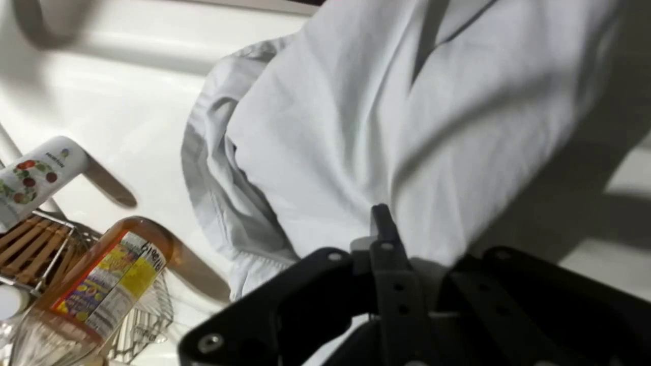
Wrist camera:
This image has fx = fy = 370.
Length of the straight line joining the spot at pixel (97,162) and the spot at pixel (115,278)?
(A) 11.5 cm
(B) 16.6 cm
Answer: (A) 11.5 cm
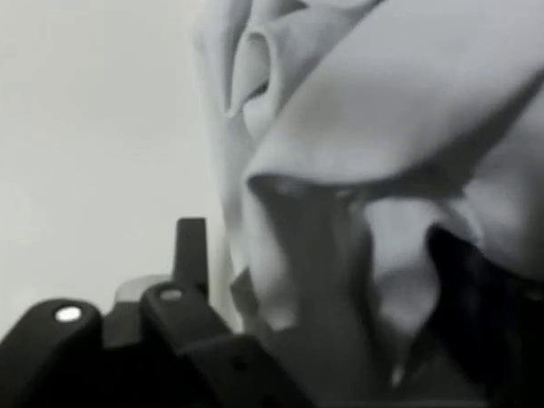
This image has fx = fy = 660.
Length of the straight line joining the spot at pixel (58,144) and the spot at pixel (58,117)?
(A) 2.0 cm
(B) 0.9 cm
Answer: (B) 0.9 cm
